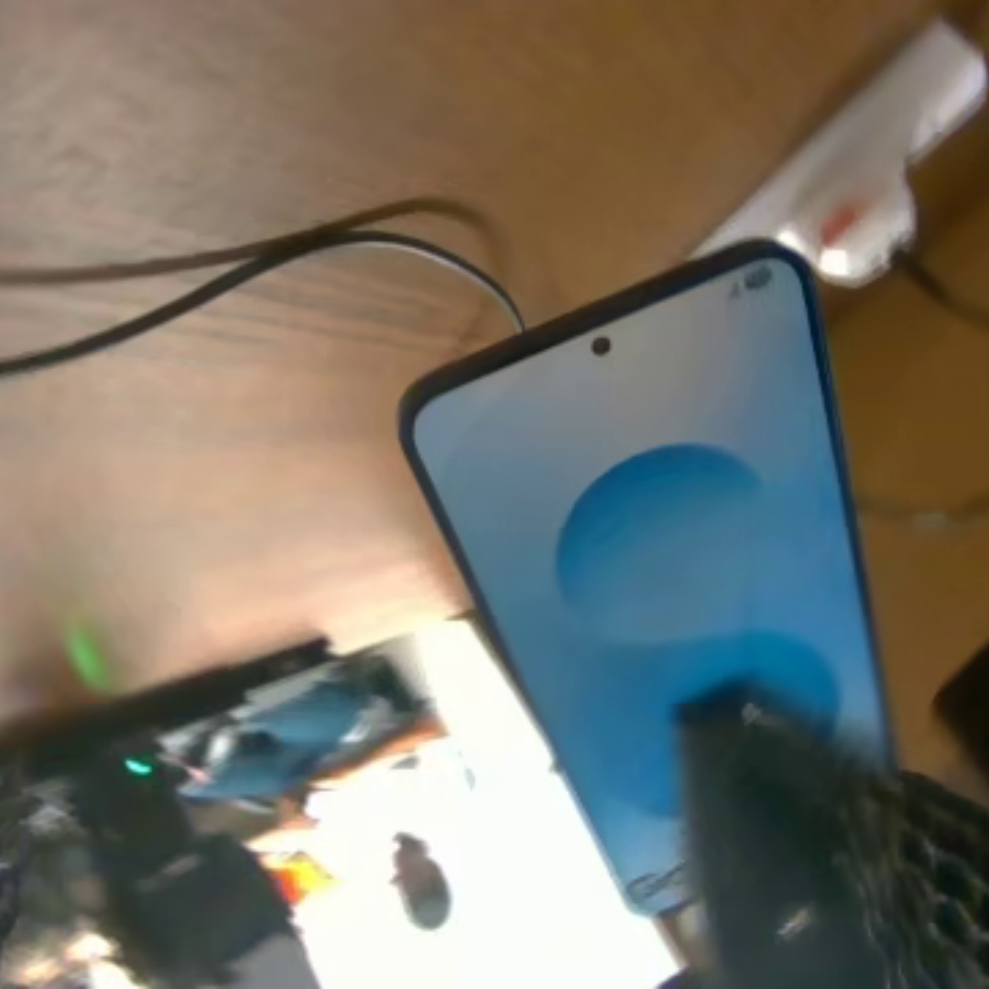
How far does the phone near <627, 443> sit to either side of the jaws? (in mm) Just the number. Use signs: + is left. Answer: -31
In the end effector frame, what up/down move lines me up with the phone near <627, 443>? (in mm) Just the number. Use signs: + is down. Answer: -10
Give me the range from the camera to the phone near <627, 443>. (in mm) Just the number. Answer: 161
